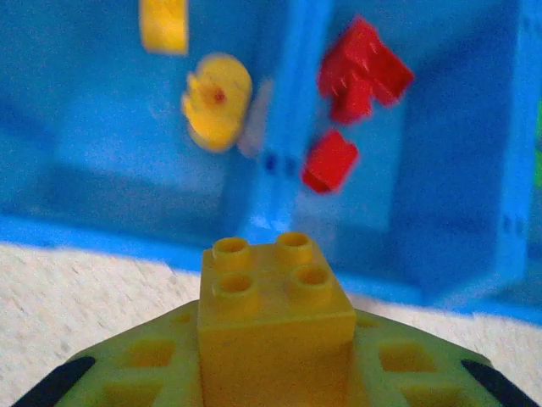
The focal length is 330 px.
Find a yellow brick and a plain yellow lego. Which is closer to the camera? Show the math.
Yellow brick: pixel (277, 315), depth ≈ 6.2 cm
Plain yellow lego: pixel (163, 17), depth ≈ 24.1 cm
Comparison: 6.2 < 24.1
Closer to the camera: yellow brick
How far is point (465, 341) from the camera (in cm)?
32.0
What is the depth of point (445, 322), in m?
0.32
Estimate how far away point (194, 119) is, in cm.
23.2
